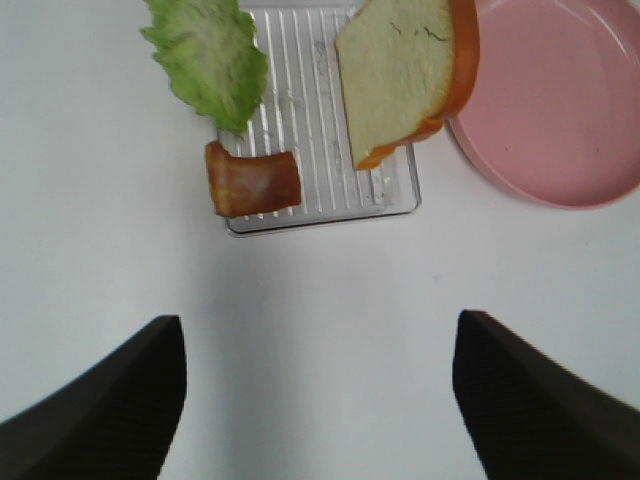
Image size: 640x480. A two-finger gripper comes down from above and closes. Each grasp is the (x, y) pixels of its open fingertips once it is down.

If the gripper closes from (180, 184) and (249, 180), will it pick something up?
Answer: Yes

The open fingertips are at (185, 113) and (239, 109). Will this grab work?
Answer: No

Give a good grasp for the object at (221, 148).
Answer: [[187, 183], [242, 182]]

